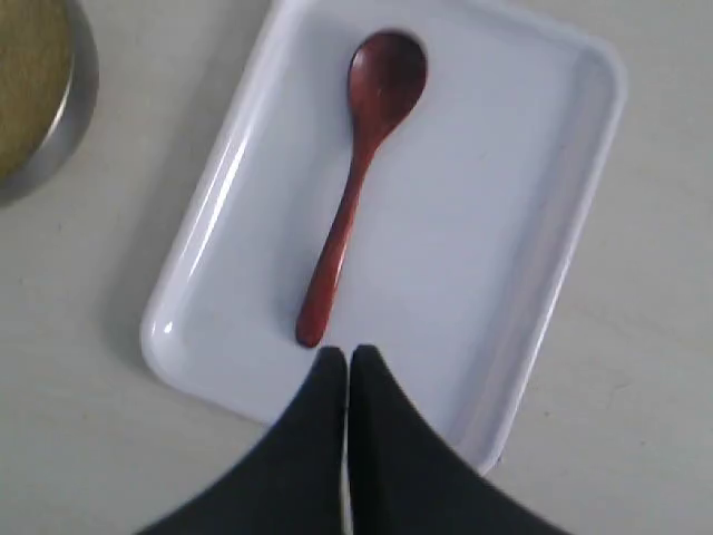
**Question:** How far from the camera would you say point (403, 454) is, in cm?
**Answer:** Approximately 7.7cm

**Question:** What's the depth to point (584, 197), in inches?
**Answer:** Approximately 12.3in

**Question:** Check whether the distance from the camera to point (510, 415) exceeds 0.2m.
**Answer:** Yes

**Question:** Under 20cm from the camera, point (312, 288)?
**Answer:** No

